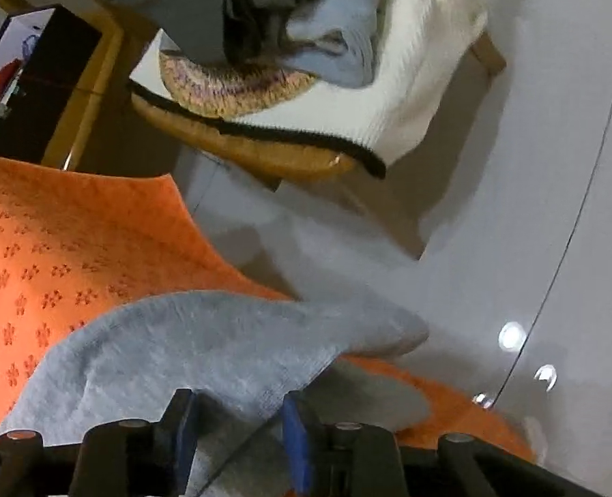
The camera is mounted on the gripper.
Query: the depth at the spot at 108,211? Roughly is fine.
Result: Roughly 24 inches.
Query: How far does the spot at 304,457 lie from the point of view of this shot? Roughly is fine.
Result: Roughly 4 inches.
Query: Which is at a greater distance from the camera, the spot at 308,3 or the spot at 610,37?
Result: The spot at 610,37.
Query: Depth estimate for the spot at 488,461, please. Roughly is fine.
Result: Roughly 3 inches.
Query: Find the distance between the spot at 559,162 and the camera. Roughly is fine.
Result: Roughly 33 inches.
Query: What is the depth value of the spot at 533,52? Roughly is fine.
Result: Roughly 35 inches.
